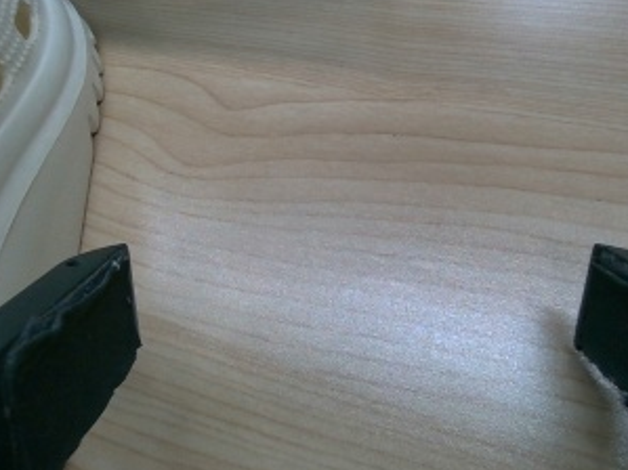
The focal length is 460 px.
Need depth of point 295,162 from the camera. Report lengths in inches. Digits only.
5.5
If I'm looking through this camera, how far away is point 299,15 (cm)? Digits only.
17.0
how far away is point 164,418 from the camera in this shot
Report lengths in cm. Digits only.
11.1
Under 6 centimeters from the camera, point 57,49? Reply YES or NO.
NO
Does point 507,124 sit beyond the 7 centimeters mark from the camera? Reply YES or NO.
YES
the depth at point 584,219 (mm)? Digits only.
116
